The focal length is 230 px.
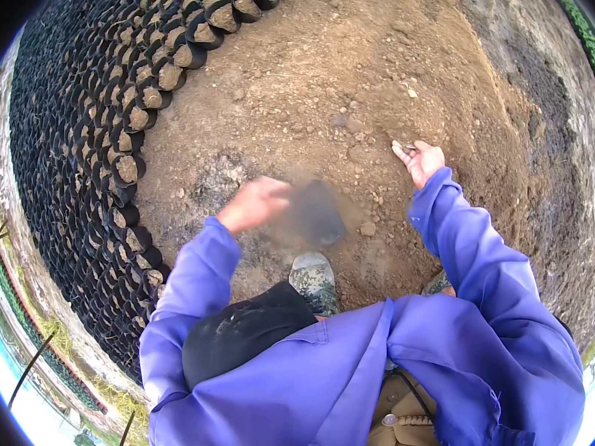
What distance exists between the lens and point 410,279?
54.1 centimetres

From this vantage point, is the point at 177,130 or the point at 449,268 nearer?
the point at 449,268

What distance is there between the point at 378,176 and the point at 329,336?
354 millimetres

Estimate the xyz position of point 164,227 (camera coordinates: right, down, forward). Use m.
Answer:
(-0.351, 0.011, 0.530)

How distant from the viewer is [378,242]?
529 millimetres

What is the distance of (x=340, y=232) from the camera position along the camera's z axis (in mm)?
527

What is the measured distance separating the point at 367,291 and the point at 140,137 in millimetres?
715

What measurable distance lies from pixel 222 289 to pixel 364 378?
0.827ft

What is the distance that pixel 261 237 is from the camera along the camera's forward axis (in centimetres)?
53.3

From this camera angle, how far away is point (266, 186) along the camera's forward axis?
38.7cm

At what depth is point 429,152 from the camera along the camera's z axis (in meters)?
0.358

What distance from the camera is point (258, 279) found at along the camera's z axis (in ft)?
1.890

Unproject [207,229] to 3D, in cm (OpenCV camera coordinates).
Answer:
(-13.3, 0.9, 32.1)

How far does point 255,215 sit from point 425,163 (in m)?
0.315

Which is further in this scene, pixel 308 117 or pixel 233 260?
pixel 308 117

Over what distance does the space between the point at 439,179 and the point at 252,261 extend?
454 millimetres

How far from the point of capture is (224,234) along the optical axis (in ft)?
1.076

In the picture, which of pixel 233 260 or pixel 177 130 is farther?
pixel 177 130

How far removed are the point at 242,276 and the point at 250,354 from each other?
40.6cm

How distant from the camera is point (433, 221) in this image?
353 millimetres

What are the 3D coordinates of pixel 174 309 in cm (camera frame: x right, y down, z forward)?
(-18.6, 12.7, 29.0)
